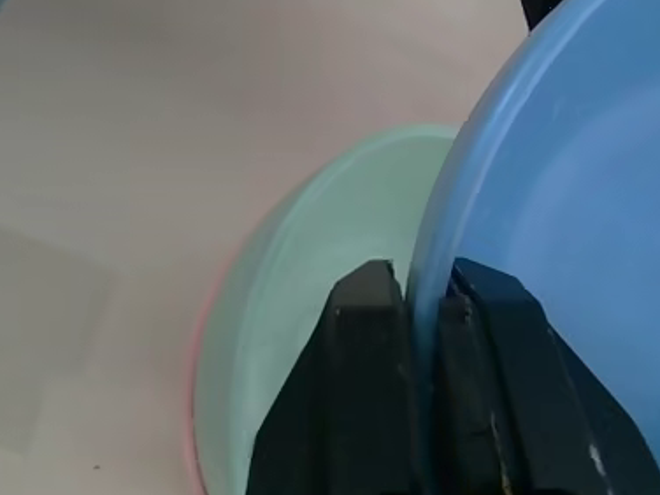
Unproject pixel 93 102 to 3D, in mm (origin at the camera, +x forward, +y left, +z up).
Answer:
(234, 81, 50)

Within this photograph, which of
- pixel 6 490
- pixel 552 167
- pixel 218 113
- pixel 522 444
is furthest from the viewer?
pixel 218 113

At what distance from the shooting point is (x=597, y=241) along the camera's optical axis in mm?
115

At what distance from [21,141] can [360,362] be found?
0.19m

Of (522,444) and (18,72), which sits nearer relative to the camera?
(522,444)

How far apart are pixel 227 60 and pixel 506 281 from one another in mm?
204

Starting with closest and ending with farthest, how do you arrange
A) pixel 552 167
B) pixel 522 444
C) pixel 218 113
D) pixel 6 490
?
pixel 522 444 → pixel 552 167 → pixel 6 490 → pixel 218 113

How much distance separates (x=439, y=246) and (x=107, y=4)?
211 mm

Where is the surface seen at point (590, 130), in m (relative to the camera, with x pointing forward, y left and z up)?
(0.109, -0.042, 0.019)

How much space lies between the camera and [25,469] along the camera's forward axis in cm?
19.7

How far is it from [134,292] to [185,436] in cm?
4.8

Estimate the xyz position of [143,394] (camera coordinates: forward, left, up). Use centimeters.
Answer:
(21.5, 5.7, -4.5)

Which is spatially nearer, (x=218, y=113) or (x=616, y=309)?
(x=616, y=309)

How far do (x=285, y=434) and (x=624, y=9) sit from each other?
0.07m

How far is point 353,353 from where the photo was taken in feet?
0.23

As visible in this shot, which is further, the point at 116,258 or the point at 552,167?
the point at 116,258

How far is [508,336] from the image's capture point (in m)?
0.07

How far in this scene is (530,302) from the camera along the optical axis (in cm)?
7.6

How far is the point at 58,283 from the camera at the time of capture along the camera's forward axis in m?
0.21

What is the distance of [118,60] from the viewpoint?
0.24m

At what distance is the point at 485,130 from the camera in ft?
0.25

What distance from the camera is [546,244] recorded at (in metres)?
0.11

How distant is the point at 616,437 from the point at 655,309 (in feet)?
0.21
